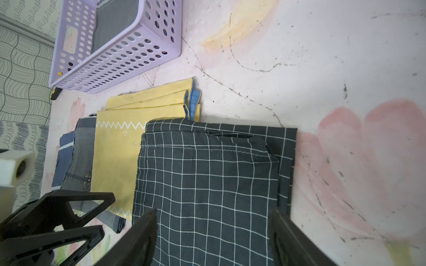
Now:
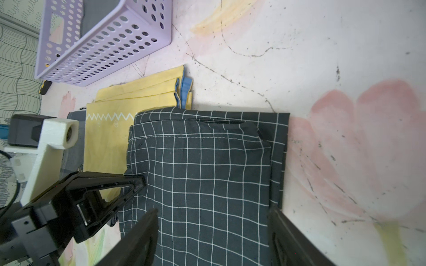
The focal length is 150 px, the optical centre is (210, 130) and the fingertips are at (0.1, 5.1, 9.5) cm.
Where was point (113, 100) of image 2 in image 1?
[123, 108]
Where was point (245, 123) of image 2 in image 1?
[254, 137]
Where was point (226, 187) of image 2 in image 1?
[234, 199]
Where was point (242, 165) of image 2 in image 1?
[250, 178]
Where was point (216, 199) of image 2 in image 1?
[224, 210]
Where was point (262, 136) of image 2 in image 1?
[270, 150]
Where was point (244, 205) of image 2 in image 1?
[252, 218]
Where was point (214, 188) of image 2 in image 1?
[222, 199]
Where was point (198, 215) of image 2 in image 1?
[206, 225]
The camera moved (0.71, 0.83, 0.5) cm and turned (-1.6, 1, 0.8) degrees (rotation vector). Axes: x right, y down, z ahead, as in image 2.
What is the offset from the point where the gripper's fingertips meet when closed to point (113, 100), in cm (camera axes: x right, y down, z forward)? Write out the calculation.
In image 1: (123, 108)
Lens distortion: small
Without the rotation = (123, 108) rotated by (1.6, -1, -0.8) degrees = (119, 105)
Parallax in x = 119 − 113 = 6 px, too small to triangulate
Estimated depth ≈ 26.8 cm
Right of the camera ≈ -17.5 cm
Down from the camera ≈ -5.1 cm
Offset = (right, down, depth) − fingertips = (-17.5, -5.1, 26.8) − (0.1, 5.1, 9.5) = (-17.6, -10.2, 17.3) cm
Between the fingers? no
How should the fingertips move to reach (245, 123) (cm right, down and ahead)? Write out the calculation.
In image 1: (254, 137)
Lens distortion: small
Without the rotation = (254, 137) rotated by (1.6, -1, -0.8) degrees = (251, 132)
Parallax in y = 132 − 123 = 9 px, too small to triangulate
Estimated depth ≈ 15.1 cm
Right of the camera = (x − centre x) × depth / focal length = (245 − 210) × 15.1 / 150 = 3.5 cm
Down from the camera = (y − centre y) × depth / focal length = (123 − 130) × 15.1 / 150 = -0.7 cm
Offset = (right, down, depth) − fingertips = (3.5, -0.7, 15.1) − (0.1, 5.1, 9.5) = (3.4, -5.8, 5.6) cm
Between the fingers? no
